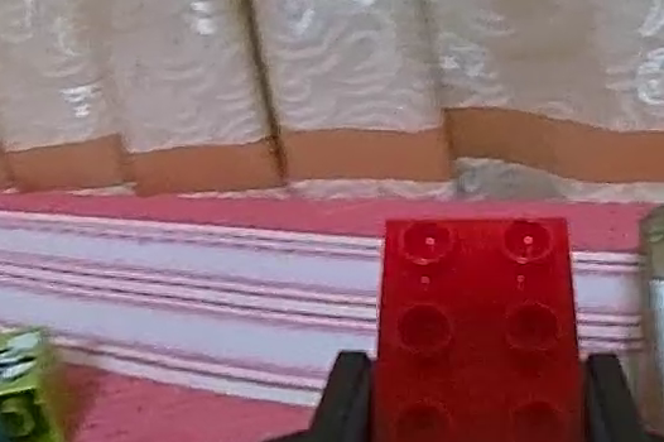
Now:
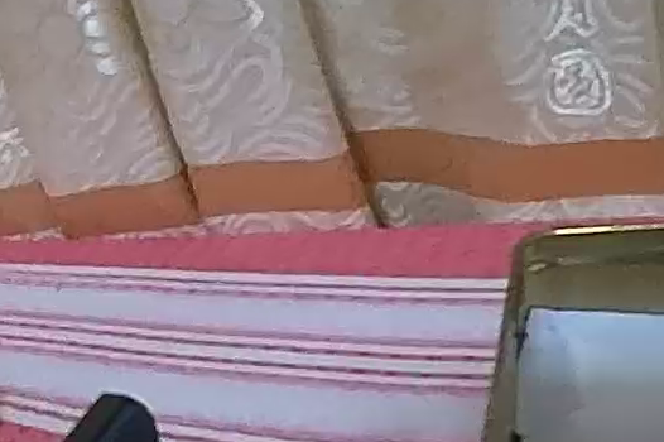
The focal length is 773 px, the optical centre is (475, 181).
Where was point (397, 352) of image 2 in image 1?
hidden
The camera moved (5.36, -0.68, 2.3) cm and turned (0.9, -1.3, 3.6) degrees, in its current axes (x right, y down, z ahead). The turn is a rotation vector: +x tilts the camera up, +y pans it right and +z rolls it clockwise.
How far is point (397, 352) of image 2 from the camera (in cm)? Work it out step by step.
Same point in image 1: hidden, so can't triangulate
Depth by eye: about 28.9 cm
